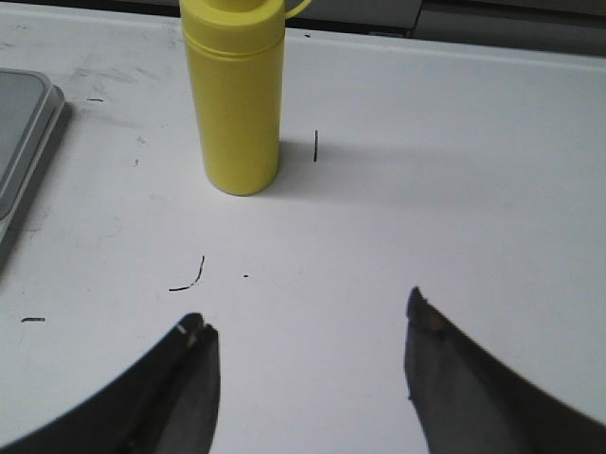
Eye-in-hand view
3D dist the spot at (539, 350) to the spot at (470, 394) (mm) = 310
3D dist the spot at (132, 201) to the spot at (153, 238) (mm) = 41
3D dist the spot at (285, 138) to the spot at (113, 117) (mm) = 158
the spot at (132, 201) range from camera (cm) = 38.2
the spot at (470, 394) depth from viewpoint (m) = 0.075
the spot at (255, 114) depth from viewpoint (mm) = 313
